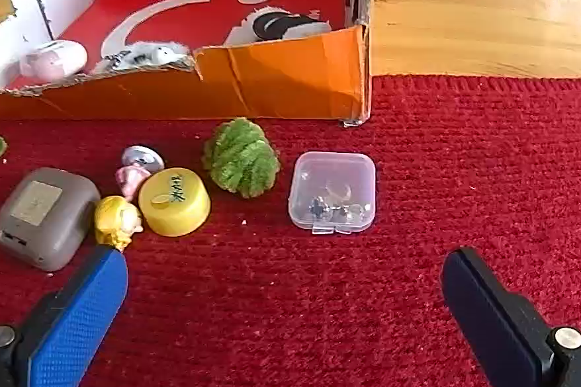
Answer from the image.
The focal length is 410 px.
If you were moving the yellow round cap @ 173,199 instead, would you move it left or right, as the camera sees it, to put it dead centre?
Answer: right
On which side should I place a label so it sits over the yellow round cap @ 173,199, right or left?
Answer: left
